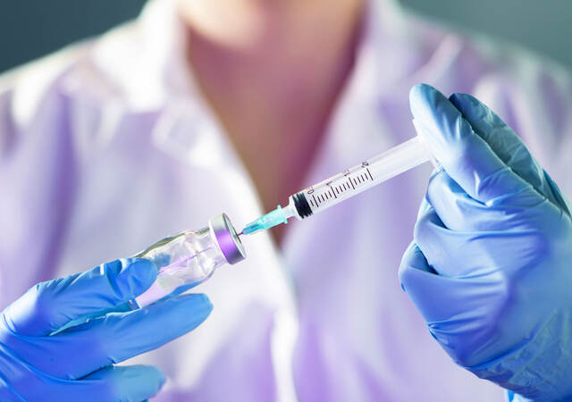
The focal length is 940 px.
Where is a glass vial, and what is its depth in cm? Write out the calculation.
Pixel: (190, 258)
Edges: (129, 303), (235, 230)
Span in pixels = sqrt((235 - 129)^2 + (303 - 230)^2) = 129 px
Actual span: about 5.1 cm
Distance = focal length * actual span / span in pixels = 940 * 5.1 / 129 = 37.2 cm
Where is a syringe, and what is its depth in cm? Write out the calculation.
Pixel: (348, 183)
Edges: (240, 233), (424, 146)
Span in pixels = sqrt((424 - 240)^2 + (233 - 146)^2) = 204 px
Actual span: about 8.2 cm
Distance = focal length * actual span / span in pixels = 940 * 8.2 / 204 = 37.8 cm
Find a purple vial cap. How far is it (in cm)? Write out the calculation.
Pixel: (227, 238)
Edges: (215, 216), (239, 261)
Span in pixels = sqrt((239 - 215)^2 + (261 - 216)^2) = 51 px
Actual span: about 1.9 cm
Distance = focal length * actual span / span in pixels = 940 * 1.9 / 51 = 35.0 cm
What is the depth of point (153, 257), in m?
0.371
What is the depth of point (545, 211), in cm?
33.9
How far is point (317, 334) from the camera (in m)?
0.455
